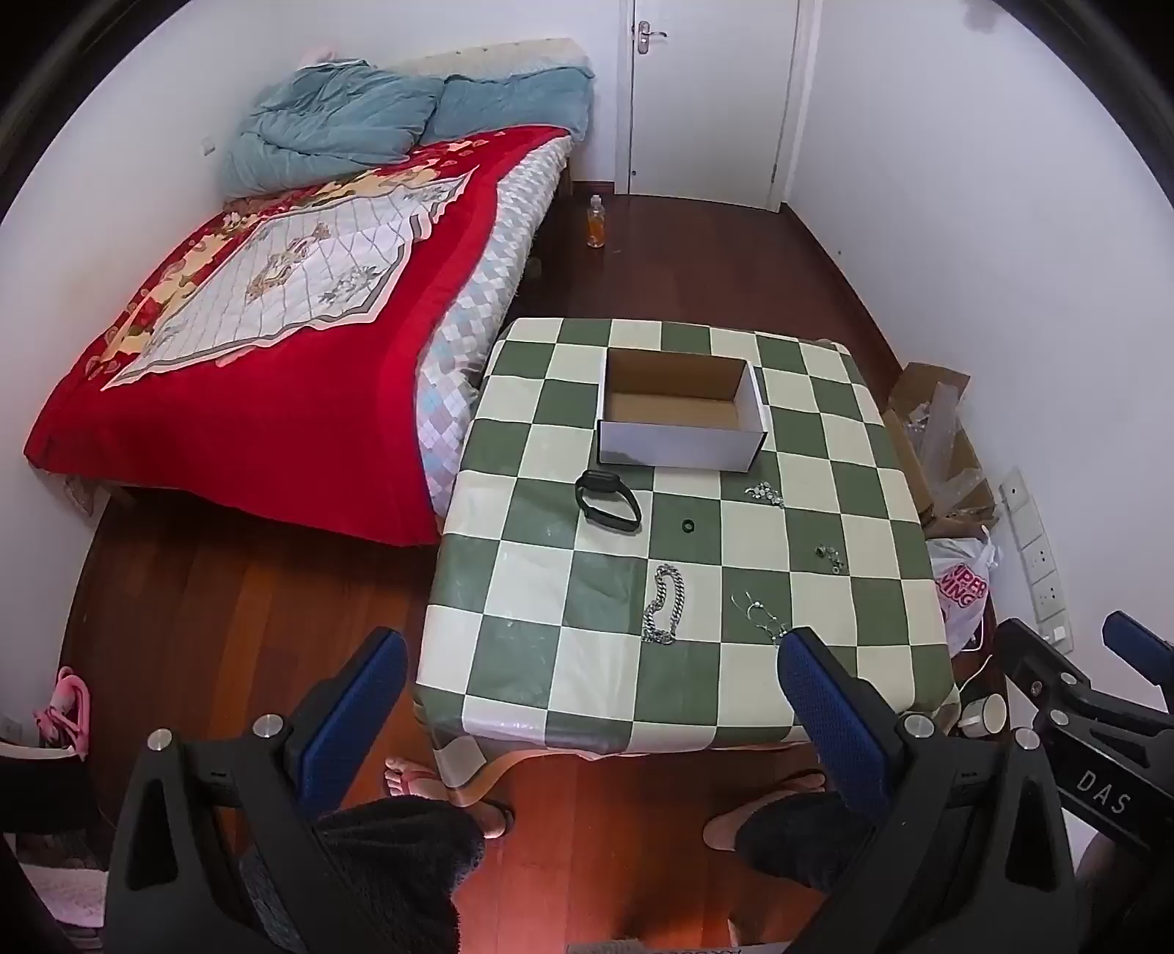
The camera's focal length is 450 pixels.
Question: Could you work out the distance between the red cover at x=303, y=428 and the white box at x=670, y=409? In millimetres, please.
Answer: 520 millimetres

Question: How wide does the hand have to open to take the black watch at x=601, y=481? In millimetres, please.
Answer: 74 millimetres

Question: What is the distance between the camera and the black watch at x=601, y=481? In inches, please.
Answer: 18.4 inches

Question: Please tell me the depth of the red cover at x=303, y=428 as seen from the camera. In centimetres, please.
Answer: 55.7 centimetres

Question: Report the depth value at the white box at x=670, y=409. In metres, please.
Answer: 0.554 metres

